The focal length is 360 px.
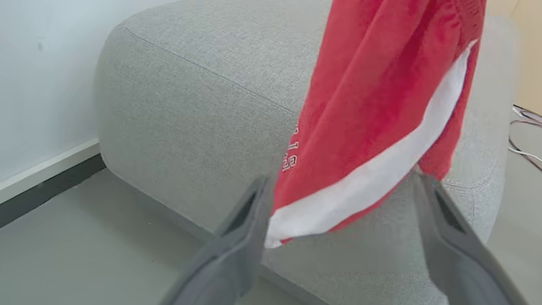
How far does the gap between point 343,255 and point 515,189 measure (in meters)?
0.734

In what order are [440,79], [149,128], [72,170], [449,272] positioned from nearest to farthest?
1. [449,272]
2. [440,79]
3. [149,128]
4. [72,170]

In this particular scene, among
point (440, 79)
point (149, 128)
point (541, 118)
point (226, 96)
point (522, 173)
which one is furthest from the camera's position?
point (541, 118)

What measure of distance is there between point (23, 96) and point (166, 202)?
10.05 inches

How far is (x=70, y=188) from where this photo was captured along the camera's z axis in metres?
0.695

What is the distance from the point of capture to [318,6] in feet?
2.011

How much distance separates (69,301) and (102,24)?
42.6cm

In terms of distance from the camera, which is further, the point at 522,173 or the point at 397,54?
the point at 522,173

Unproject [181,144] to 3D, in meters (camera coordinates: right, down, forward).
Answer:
(-0.111, -0.010, 0.480)

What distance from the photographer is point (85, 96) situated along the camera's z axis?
0.658 m

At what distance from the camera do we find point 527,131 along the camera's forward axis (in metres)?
1.127

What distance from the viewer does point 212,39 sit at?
1.592ft

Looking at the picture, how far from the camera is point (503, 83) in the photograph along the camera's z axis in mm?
566

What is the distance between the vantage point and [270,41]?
487mm

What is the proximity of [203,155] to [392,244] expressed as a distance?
255 millimetres

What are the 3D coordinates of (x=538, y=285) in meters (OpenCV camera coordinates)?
(0.546, 0.273, 0.618)

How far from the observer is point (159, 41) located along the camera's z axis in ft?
1.612

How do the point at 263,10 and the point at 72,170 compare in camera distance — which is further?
the point at 72,170

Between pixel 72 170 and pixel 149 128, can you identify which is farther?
pixel 72 170

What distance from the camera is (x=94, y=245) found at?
61.0cm

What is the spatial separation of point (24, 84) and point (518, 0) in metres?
1.388

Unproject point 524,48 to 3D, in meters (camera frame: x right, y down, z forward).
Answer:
(0.914, -0.389, 1.154)

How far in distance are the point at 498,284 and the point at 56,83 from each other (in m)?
0.673
